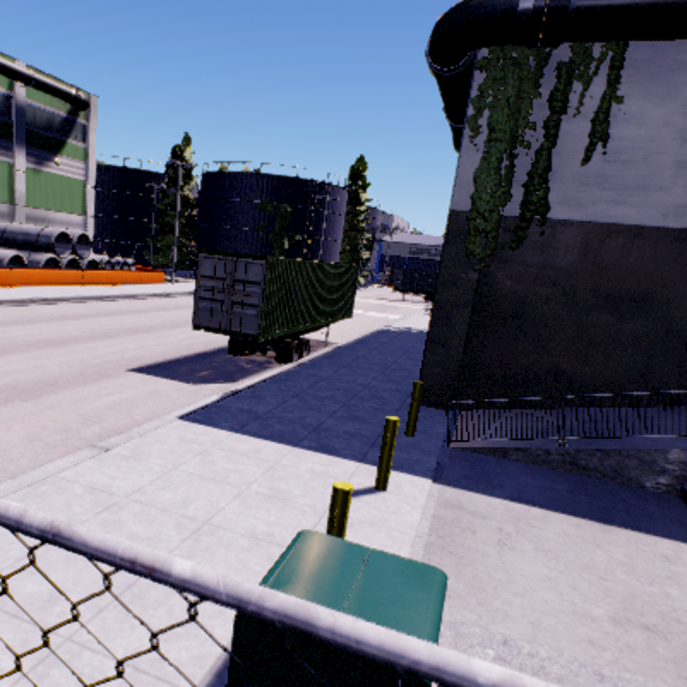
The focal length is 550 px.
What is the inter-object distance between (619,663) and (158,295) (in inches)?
1388

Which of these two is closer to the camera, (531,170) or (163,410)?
(163,410)

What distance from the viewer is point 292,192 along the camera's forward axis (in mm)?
63491

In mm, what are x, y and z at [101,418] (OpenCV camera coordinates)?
(-5057, 1585, 10717)

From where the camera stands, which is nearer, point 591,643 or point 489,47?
point 591,643

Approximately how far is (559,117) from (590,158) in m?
1.17

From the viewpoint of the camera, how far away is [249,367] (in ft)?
58.5

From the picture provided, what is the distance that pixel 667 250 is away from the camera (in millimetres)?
13605

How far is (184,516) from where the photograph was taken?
676cm

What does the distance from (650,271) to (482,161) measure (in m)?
4.53

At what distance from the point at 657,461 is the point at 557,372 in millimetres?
3899

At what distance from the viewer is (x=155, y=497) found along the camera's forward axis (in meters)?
7.14

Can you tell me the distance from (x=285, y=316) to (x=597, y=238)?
865 cm

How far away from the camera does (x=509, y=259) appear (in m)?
14.4

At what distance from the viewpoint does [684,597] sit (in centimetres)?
705

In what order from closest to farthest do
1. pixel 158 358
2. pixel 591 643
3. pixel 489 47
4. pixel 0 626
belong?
1. pixel 0 626
2. pixel 591 643
3. pixel 489 47
4. pixel 158 358

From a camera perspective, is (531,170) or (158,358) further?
(158,358)

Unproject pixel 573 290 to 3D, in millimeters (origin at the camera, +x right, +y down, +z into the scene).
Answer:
(5309, -1171, 14124)

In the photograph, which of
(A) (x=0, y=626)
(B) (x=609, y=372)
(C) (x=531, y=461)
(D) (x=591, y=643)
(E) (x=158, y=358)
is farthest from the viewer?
(E) (x=158, y=358)

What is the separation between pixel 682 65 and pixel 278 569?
45.9 feet

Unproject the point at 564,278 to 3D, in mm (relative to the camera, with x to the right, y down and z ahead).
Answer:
(5112, -1459, 14135)

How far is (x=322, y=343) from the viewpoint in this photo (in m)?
25.3

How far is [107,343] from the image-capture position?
1852cm
